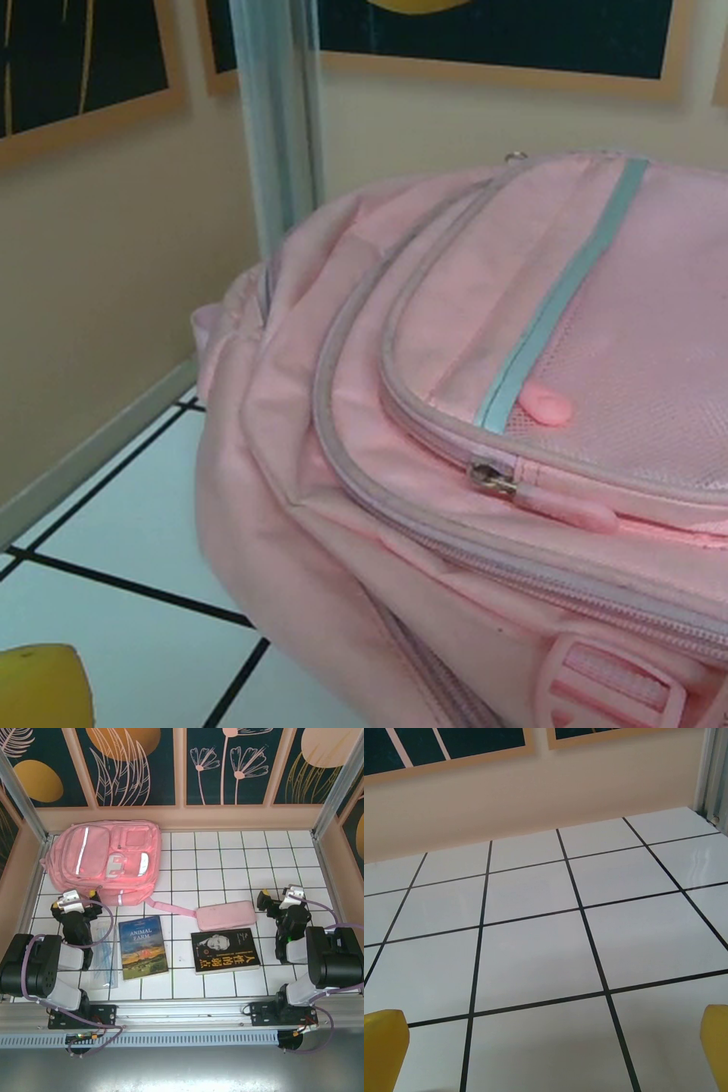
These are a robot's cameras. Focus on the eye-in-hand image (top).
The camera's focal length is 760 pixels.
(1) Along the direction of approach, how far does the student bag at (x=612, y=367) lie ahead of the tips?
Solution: 6.6 in
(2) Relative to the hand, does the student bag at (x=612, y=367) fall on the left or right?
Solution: right
